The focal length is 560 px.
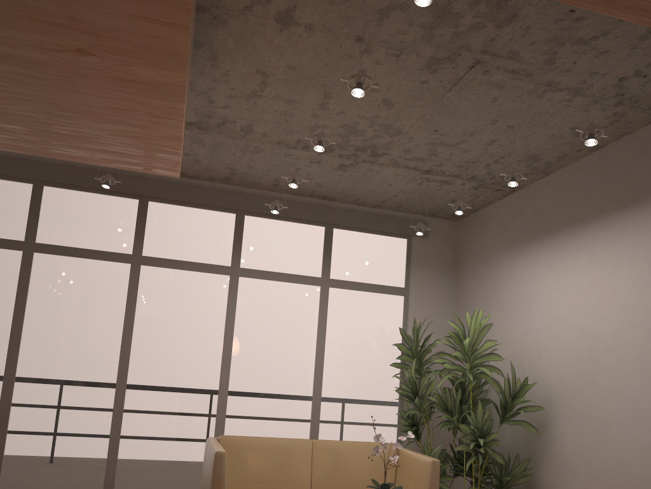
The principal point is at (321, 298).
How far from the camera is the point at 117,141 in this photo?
322 cm

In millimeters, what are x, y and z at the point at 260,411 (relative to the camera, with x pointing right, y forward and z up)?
(-651, 5972, -1196)

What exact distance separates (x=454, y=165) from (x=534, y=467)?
111 inches

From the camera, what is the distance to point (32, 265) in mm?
5553

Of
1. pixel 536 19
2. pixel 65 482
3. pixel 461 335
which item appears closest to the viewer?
pixel 536 19

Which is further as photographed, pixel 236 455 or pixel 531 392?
pixel 531 392

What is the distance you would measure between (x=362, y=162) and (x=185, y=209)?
2.01 m

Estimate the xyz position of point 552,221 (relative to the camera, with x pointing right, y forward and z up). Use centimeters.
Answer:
(211, 513, 71)

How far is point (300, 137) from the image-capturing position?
15.5 ft

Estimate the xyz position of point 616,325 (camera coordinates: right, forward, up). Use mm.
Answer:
(2241, 4254, -196)

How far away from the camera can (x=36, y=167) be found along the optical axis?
18.5 feet

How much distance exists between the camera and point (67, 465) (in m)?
5.42

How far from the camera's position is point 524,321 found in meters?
5.37

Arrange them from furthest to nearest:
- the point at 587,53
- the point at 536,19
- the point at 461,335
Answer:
the point at 461,335 → the point at 587,53 → the point at 536,19

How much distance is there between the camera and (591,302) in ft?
14.9

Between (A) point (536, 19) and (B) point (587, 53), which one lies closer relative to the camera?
(A) point (536, 19)

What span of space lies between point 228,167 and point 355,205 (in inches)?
63.9

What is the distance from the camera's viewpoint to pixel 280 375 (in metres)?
6.08

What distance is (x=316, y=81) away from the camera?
12.8 feet

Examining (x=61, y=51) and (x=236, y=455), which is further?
(x=236, y=455)

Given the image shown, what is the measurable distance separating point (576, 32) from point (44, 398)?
17.4ft

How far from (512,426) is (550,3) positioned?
3.73 metres

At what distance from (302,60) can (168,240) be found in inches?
113
